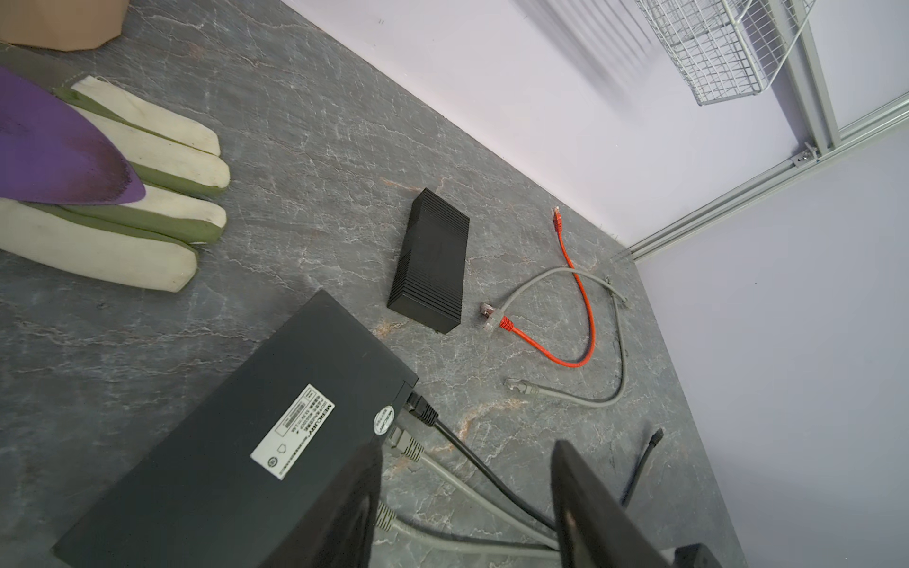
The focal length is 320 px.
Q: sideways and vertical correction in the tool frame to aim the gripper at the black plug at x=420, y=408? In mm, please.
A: Go 29 millimetres to the left and 114 millimetres down.
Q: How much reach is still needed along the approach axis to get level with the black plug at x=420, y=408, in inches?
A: Around 5 inches forward.
